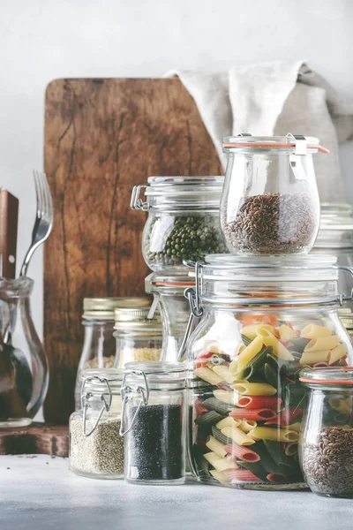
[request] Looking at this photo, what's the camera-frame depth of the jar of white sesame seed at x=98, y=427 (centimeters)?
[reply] Approx. 109 centimeters.
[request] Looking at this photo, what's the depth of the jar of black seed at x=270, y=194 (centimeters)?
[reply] Approx. 107 centimeters.
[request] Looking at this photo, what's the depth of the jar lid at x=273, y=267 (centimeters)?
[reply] Approx. 104 centimeters.
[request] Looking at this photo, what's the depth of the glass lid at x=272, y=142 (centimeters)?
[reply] Approx. 107 centimeters.
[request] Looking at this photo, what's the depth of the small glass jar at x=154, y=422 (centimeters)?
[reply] Approx. 106 centimeters.
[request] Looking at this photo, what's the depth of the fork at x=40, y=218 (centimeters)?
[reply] Approx. 131 centimeters.
